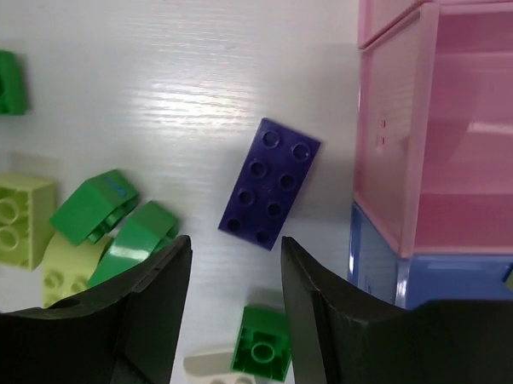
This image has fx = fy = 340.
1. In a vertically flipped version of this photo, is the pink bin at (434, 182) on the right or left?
Right
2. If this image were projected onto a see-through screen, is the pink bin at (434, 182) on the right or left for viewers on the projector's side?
Right
